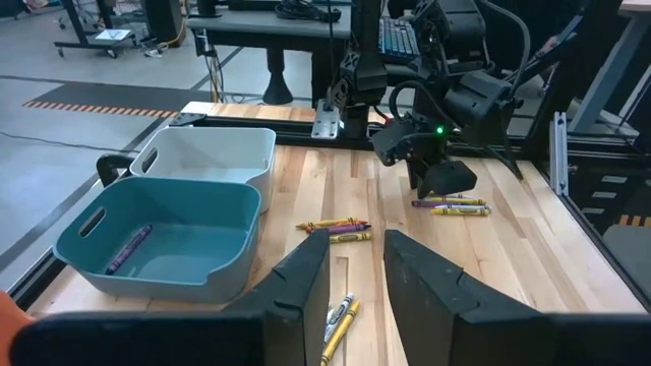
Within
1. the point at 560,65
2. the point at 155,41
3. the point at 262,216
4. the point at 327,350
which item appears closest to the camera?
the point at 327,350

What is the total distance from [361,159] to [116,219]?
1.358 feet

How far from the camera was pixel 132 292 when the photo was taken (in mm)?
366

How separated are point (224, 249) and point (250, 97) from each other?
2.674 meters

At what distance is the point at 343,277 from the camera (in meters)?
0.420

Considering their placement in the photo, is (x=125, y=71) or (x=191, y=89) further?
(x=125, y=71)

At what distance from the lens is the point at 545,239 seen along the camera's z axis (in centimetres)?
48.5

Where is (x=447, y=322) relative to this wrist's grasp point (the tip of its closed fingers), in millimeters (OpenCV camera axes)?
(13, 7, -46)

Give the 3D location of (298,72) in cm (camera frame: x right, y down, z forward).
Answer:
(-31.3, -119.0, 345.2)

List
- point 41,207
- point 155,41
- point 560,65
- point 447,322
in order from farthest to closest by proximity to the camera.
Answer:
point 155,41
point 41,207
point 560,65
point 447,322

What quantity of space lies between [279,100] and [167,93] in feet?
3.416

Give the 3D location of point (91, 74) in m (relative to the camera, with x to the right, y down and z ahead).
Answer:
(-2.330, -1.094, 3.200)

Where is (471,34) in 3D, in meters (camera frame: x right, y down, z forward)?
(0.169, -0.180, 0.387)

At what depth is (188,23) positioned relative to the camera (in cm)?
89.4

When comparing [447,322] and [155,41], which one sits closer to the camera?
[447,322]

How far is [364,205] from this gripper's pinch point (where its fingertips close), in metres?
0.426

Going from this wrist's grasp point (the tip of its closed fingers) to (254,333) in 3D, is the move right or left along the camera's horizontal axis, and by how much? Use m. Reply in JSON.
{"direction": "left", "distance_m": 0.018}

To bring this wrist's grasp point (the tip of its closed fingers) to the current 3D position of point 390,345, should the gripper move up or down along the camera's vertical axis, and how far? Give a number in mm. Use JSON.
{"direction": "down", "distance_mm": 151}

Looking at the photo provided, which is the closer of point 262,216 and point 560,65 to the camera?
point 262,216

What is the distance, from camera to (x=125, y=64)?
135.46 inches

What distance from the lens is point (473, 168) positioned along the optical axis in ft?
2.070

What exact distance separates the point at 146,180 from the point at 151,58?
12.737 feet

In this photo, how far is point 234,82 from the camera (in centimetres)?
315.6

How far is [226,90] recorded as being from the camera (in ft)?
9.852

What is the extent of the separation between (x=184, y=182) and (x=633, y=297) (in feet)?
1.939

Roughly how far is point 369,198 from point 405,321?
0.465 m

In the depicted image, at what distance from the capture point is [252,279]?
41.3 cm
